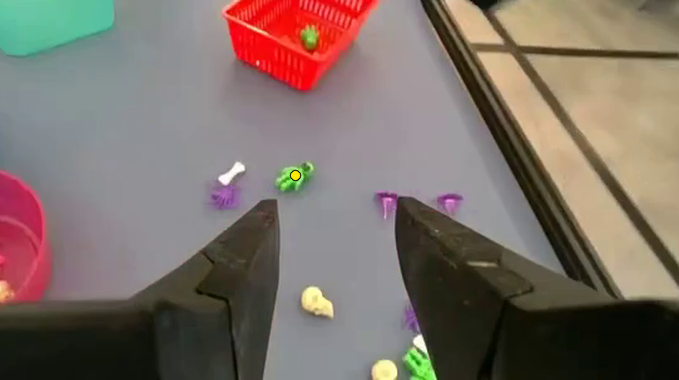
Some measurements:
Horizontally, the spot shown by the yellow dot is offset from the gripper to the left.
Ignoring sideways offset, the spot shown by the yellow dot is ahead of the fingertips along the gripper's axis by 0.219 m.
